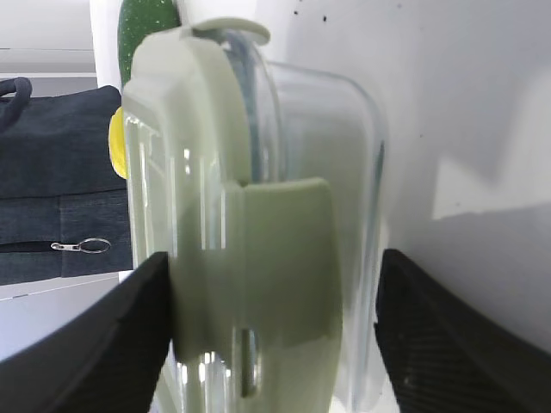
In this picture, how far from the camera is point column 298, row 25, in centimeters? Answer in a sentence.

Along the camera's viewing axis, point column 298, row 25 is 15.5 cm out.

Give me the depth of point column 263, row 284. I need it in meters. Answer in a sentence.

The distance from the camera to point column 263, row 284 is 0.089 m.

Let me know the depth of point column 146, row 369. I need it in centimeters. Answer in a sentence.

From the viewpoint of this photo, point column 146, row 369 is 9.7 cm away.

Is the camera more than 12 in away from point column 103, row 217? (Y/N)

Y

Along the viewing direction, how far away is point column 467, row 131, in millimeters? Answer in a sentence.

From where the picture was taken, point column 467, row 131 is about 96 mm away.

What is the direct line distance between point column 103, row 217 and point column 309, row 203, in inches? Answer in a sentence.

The 3D distance between point column 103, row 217 and point column 309, row 203 comes to 14.3 in.

